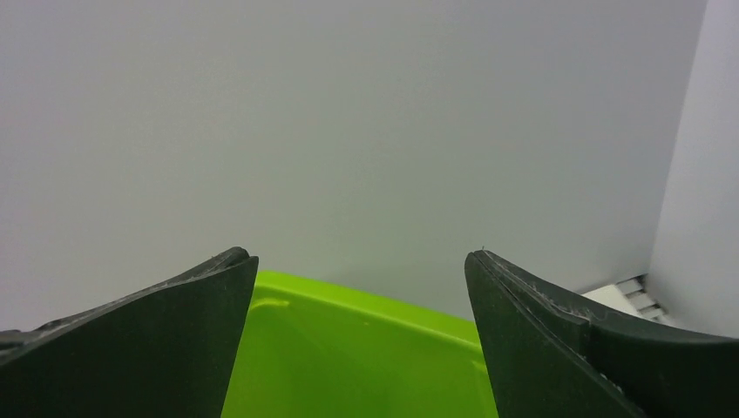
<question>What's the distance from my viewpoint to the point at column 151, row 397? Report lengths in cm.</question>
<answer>Roughly 7.8 cm.</answer>
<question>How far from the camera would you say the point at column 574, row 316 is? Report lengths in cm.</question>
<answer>The camera is 7.9 cm from the point at column 574, row 316.</answer>
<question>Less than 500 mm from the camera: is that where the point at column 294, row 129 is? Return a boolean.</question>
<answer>True</answer>
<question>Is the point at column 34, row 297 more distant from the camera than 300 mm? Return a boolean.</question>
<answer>True</answer>
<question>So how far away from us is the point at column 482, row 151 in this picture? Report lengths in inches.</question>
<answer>The camera is 16.2 in from the point at column 482, row 151.</answer>
